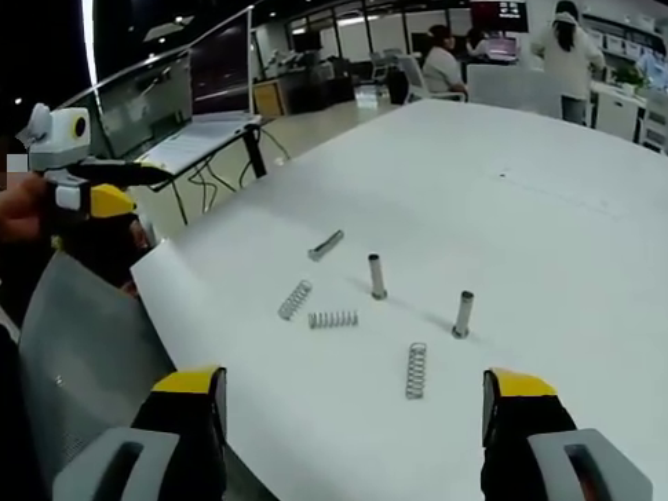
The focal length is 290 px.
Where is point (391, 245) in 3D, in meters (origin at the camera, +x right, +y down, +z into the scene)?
(0.078, -0.006, 0.387)

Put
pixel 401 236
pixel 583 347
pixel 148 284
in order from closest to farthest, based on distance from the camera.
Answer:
pixel 583 347, pixel 401 236, pixel 148 284

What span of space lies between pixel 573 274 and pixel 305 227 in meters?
0.398

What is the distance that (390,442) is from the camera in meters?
0.197

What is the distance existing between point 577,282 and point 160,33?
6.358 meters

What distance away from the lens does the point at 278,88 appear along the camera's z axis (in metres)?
4.485

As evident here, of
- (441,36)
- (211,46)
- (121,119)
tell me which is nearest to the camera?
(211,46)

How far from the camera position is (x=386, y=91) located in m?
4.741

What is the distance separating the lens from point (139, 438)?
4.7 centimetres

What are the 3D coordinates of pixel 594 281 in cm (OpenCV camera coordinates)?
(32.0, 4.0, 25.2)

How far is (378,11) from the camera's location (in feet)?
14.033

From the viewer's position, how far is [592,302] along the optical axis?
9.20 inches

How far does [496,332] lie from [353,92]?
18.048 ft

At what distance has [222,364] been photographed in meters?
0.290

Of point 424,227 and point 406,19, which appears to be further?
point 406,19

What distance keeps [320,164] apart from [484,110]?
2.175 ft

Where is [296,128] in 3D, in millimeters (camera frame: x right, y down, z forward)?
(-544, -1736, 3896)

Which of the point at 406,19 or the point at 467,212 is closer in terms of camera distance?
the point at 467,212

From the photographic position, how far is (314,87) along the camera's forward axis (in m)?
4.584

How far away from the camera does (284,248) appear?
1.417 feet

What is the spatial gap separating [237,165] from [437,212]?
2.967m

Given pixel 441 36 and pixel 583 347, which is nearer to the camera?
pixel 583 347

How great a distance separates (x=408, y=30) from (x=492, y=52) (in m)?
3.037
